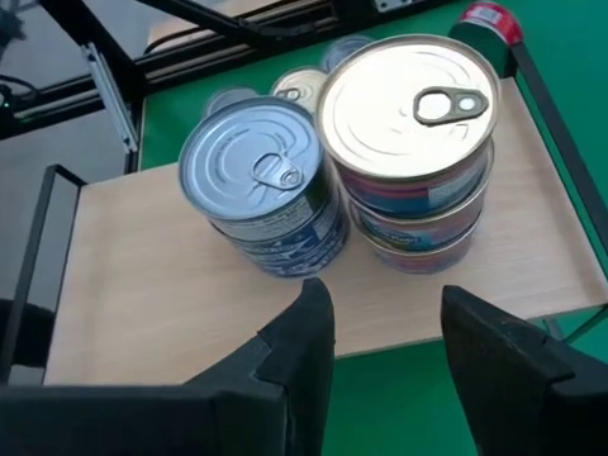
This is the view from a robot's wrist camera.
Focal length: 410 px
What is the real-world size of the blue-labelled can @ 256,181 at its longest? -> 0.119 meters
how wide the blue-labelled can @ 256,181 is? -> 0.070 meters
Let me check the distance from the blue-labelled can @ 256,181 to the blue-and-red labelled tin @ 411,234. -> 0.090 meters
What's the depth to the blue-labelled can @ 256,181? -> 0.228 meters
